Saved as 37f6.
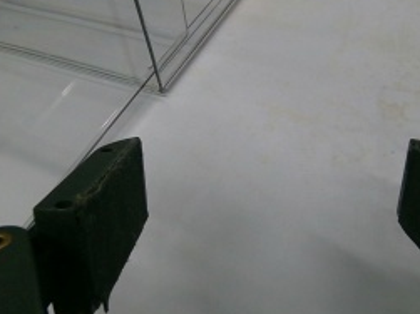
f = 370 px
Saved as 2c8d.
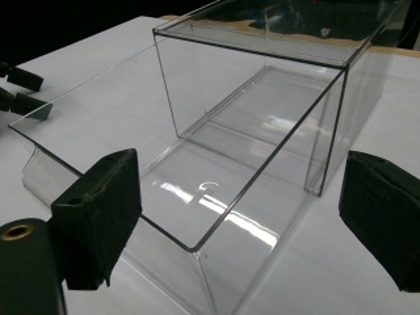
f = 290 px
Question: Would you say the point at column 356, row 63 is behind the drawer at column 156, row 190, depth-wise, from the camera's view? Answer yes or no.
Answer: no

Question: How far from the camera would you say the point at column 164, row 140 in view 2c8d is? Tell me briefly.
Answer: I'd estimate 302 mm.

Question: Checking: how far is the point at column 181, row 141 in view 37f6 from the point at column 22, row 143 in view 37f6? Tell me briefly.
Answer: I get 70 mm.

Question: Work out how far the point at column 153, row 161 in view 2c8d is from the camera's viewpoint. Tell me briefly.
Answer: 280 mm.

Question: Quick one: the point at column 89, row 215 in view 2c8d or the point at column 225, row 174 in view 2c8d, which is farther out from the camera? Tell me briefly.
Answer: The point at column 225, row 174 in view 2c8d is deeper.

